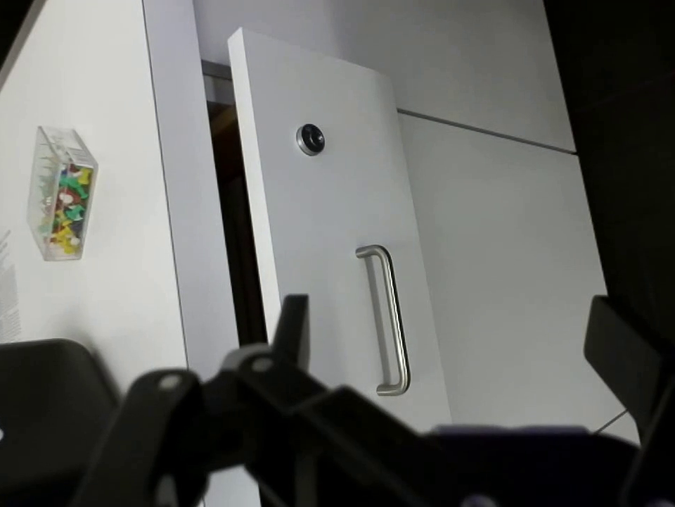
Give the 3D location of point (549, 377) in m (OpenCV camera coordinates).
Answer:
(0.296, 0.173, 0.713)

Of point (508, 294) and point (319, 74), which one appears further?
point (508, 294)

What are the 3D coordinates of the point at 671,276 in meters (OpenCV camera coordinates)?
(0.603, 0.041, 0.920)

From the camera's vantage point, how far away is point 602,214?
3.275 feet

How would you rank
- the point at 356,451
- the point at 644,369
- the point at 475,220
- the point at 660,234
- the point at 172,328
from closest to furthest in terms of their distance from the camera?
the point at 356,451 → the point at 644,369 → the point at 172,328 → the point at 475,220 → the point at 660,234

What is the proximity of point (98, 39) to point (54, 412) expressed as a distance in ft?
0.889

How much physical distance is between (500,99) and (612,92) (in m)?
0.336

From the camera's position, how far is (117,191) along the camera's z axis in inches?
15.01

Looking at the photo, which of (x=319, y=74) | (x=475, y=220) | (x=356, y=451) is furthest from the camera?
(x=475, y=220)

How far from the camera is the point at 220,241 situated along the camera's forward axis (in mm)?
349

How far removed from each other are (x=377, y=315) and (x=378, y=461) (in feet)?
1.048

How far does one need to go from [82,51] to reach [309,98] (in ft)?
0.619

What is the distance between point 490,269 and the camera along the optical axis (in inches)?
25.99

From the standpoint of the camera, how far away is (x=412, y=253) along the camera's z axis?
453 millimetres

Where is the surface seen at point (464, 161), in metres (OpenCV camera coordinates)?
(0.167, -0.121, 0.674)

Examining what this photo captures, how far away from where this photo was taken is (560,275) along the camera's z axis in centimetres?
82.0

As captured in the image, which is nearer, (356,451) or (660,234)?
(356,451)

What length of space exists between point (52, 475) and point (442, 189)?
1.559 feet

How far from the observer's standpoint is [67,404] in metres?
0.354

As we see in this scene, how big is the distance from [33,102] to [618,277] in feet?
3.224

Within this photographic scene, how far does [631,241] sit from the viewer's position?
38.02 inches

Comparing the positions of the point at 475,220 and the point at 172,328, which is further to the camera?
the point at 475,220

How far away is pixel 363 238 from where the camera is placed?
0.409 m
